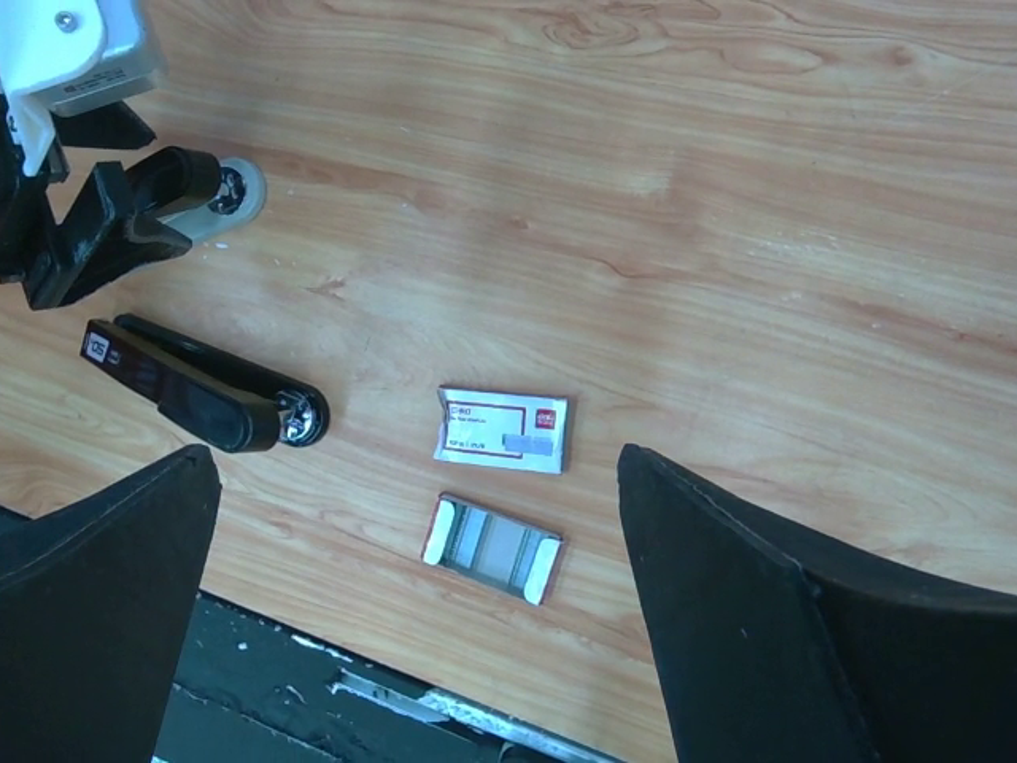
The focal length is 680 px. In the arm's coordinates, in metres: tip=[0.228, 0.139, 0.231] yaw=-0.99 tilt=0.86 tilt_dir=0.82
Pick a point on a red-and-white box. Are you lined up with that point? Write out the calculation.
Red-and-white box: pixel (501, 429)
Going straight down, the gripper lands at: (525, 390)
Gap right in the image ≈ -0.010 m
Gap up in the image ≈ -0.019 m
Image right, in the arm's axes = (cos(yaw), sin(yaw)) = (cos(-0.99), sin(-0.99)) = (0.549, -0.836)
Image up, in the arm's axes = (-sin(yaw), cos(yaw)) = (0.836, 0.549)
Move = gap right * image right + gap up * image up = -0.010 * (0.549, -0.836) + (-0.019) * (0.836, 0.549) = (-0.021, -0.002) m
New position = tip + move = (0.228, 0.139) + (-0.021, -0.002) = (0.207, 0.137) m
Length of the move = sqrt((-0.021)^2 + (-0.002)^2) = 0.021 m
Lined up (within 0.02 m)? 0.021 >= 0.02, so no
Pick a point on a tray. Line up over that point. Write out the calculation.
Tray: pixel (437, 530)
Going straight down, the gripper lands at: (525, 390)
Gap right in the image ≈ -0.046 m
Gap up in the image ≈ -0.076 m
Image right, in the arm's axes = (cos(yaw), sin(yaw)) = (cos(-0.99), sin(-0.99)) = (0.549, -0.836)
Image up, in the arm's axes = (-sin(yaw), cos(yaw)) = (0.836, 0.549)
Move = gap right * image right + gap up * image up = -0.046 * (0.549, -0.836) + (-0.076) * (0.836, 0.549) = (-0.089, -0.003) m
New position = tip + move = (0.228, 0.139) + (-0.089, -0.003) = (0.139, 0.136) m
Length of the move = sqrt((-0.089)^2 + (-0.003)^2) = 0.089 m
Lined up before moving (within 0.02 m)? 0.089 >= 0.02, so no
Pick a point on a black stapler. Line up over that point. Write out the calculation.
Black stapler: pixel (204, 390)
Going straight down, the gripper lands at: (525, 390)
Gap right in the image ≈ -0.152 m
Gap up in the image ≈ 0.003 m
Image right, in the arm's axes = (cos(yaw), sin(yaw)) = (cos(-0.99), sin(-0.99)) = (0.549, -0.836)
Image up, in the arm's axes = (-sin(yaw), cos(yaw)) = (0.836, 0.549)
Move = gap right * image right + gap up * image up = -0.152 * (0.549, -0.836) + 0.003 * (0.836, 0.549) = (-0.081, 0.129) m
New position = tip + move = (0.228, 0.139) + (-0.081, 0.129) = (0.147, 0.268) m
Length of the move = sqrt((-0.081)^2 + 0.129^2) = 0.152 m
Lined up before moving (within 0.02 m)? 0.152 >= 0.02, so no
